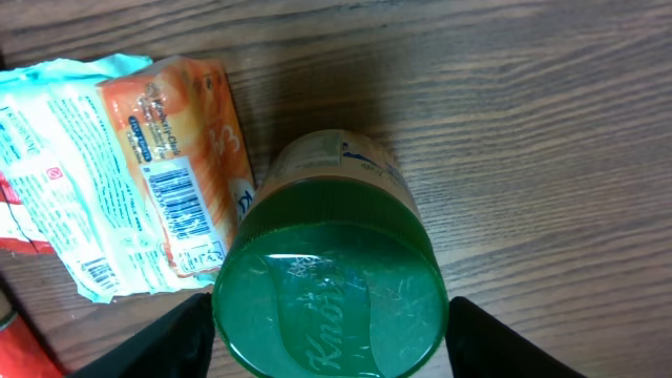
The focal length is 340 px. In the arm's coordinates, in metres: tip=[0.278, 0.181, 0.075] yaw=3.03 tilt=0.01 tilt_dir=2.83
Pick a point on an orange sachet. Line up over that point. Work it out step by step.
Orange sachet: pixel (172, 180)
Going straight down, the gripper lands at: (332, 312)
Offset right in the image ≈ -0.052 m
Offset up in the image ≈ 0.026 m
Image right, in the arm's axes = (cos(yaw), sin(yaw)) = (cos(3.03), sin(3.03)) = (-0.994, 0.111)
Image up, in the arm's axes = (-sin(yaw), cos(yaw)) = (-0.111, -0.994)
Move = offset right * image right + offset up * image up = -0.052 * (-0.994, 0.111) + 0.026 * (-0.111, -0.994) = (0.049, -0.032) m
Target = tip + move = (0.278, 0.181) + (0.049, -0.032) = (0.327, 0.149) m
Distance to move = sqrt(0.049^2 + (-0.032)^2) = 0.059 m
Lined up before moving (within 0.02 m)? 0.059 >= 0.02, so no
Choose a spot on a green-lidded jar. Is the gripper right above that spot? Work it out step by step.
Green-lidded jar: pixel (335, 305)
Going straight down, the gripper lands at: (332, 312)
Offset right in the image ≈ 0.001 m
Offset up in the image ≈ 0.007 m
Image right, in the arm's axes = (cos(yaw), sin(yaw)) = (cos(3.03), sin(3.03)) = (-0.994, 0.111)
Image up, in the arm's axes = (-sin(yaw), cos(yaw)) = (-0.111, -0.994)
Move = offset right * image right + offset up * image up = 0.001 * (-0.994, 0.111) + 0.007 * (-0.111, -0.994) = (-0.002, -0.007) m
Target = tip + move = (0.278, 0.181) + (-0.002, -0.007) = (0.276, 0.174) m
Distance to move = sqrt((-0.002)^2 + (-0.007)^2) = 0.007 m
Lined up (within 0.02 m)? 0.007 < 0.02, so yes
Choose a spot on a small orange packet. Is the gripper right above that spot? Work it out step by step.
Small orange packet: pixel (180, 158)
Going straight down, the gripper lands at: (332, 312)
Offset right in the image ≈ -0.049 m
Offset up in the image ≈ 0.034 m
Image right, in the arm's axes = (cos(yaw), sin(yaw)) = (cos(3.03), sin(3.03)) = (-0.994, 0.111)
Image up, in the arm's axes = (-sin(yaw), cos(yaw)) = (-0.111, -0.994)
Move = offset right * image right + offset up * image up = -0.049 * (-0.994, 0.111) + 0.034 * (-0.111, -0.994) = (0.045, -0.039) m
Target = tip + move = (0.278, 0.181) + (0.045, -0.039) = (0.323, 0.142) m
Distance to move = sqrt(0.045^2 + (-0.039)^2) = 0.060 m
Lined up (within 0.02 m)? 0.060 >= 0.02, so no
